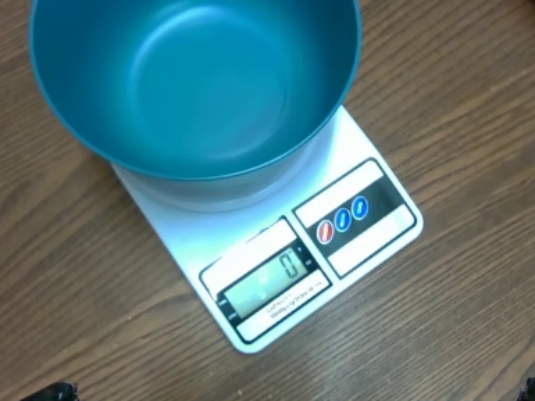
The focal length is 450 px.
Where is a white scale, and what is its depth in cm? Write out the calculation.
Position in the image: (275, 244)
Edge pixels: (178, 264), (365, 136)
Apparent span = sqrt((365 - 178)**2 + (264 - 136)**2) = 227 px
Actual span ~ 15.1 cm
Distance = focal length * actual span / apparent span = 450 * 15.1 / 227 = 29.9 cm
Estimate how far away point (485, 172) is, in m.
0.334
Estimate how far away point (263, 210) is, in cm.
29.5
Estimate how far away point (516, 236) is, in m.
0.326
